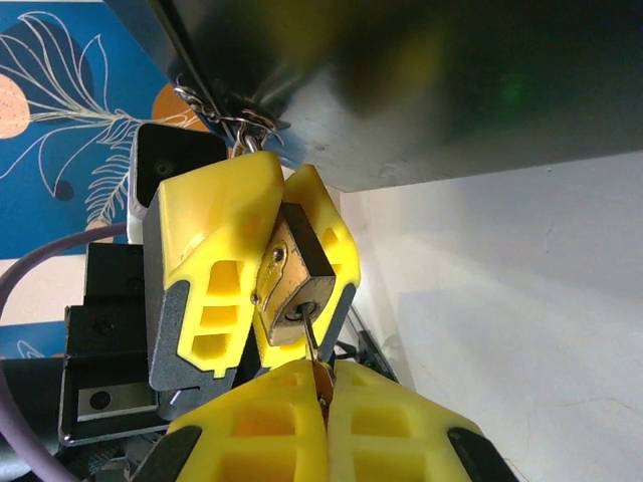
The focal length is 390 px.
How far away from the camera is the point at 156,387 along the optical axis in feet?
0.368

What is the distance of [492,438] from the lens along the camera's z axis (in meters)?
0.235

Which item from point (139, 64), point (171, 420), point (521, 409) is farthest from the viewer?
point (139, 64)

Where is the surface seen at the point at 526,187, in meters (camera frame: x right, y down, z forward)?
(0.101, -0.025, 0.190)

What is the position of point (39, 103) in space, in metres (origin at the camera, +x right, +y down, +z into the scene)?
(-0.462, -0.225, 0.646)

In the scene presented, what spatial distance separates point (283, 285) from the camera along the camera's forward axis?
96mm

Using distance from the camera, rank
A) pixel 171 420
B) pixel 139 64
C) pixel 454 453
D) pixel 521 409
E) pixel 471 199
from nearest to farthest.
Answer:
pixel 454 453
pixel 171 420
pixel 521 409
pixel 471 199
pixel 139 64

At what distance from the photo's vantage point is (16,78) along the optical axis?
2.081 ft

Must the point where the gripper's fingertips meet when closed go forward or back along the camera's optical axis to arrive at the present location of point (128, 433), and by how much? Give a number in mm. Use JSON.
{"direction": "forward", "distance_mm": 36}

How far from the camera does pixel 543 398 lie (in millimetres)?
188

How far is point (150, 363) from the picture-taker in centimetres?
11.0

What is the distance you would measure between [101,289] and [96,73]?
25.77 inches

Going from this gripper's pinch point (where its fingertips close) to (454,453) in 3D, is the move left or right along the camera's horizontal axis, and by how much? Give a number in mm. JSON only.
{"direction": "right", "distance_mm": 18}

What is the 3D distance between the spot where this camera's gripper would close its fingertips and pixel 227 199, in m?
0.051

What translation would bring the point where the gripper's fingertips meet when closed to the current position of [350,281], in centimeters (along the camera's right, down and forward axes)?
(0.8, -2.1, 2.8)

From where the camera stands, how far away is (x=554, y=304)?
17.6cm

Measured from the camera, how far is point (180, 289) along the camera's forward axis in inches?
3.86

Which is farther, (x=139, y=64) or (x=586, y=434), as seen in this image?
(x=139, y=64)

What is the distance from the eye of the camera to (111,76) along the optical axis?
652mm

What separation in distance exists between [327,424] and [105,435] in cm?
9.8

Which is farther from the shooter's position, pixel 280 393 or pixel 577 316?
pixel 577 316

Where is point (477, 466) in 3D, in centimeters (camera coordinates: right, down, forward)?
(2.2, 3.2, 5.4)

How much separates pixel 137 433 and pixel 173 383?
0.117 feet

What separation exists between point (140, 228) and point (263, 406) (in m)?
0.133

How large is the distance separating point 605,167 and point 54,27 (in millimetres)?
782

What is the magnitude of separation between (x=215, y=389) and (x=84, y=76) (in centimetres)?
70.8

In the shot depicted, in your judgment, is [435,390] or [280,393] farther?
[435,390]
